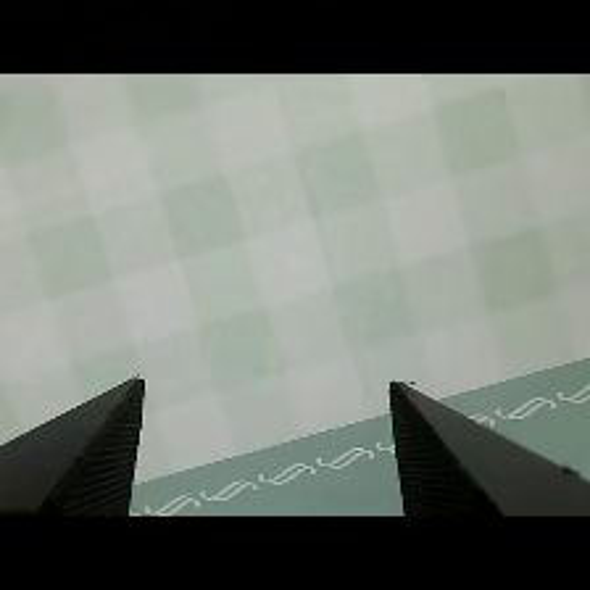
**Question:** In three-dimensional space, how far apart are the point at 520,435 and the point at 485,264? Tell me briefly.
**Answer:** Looks like 10 cm.

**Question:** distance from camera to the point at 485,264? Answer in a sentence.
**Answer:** It's about 35 cm away.

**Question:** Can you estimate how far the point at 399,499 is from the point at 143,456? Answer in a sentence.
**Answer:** My estimate is 15 cm.

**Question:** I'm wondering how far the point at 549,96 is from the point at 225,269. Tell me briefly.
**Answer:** Around 20 cm, point to point.

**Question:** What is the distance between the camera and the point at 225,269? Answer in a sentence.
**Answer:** The camera is 35 cm from the point at 225,269.

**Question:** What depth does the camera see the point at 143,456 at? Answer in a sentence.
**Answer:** It's 37 cm away.

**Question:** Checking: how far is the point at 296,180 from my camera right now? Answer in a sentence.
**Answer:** Its depth is about 35 cm.

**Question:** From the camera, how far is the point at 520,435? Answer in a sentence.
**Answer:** The camera is 35 cm from the point at 520,435.

